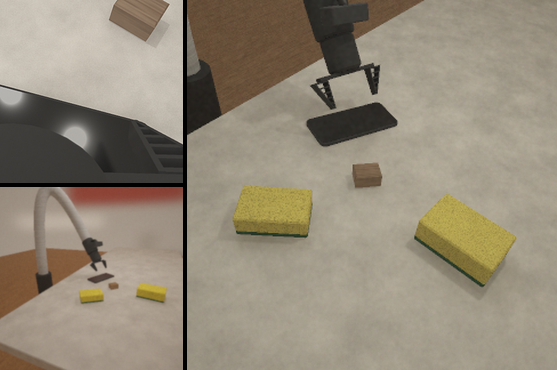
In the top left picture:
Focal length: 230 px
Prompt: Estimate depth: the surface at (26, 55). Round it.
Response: 19 cm

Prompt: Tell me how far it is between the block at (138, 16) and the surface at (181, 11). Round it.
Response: 6 cm

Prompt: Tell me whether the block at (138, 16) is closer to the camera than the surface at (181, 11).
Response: yes

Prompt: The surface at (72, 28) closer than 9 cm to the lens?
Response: no

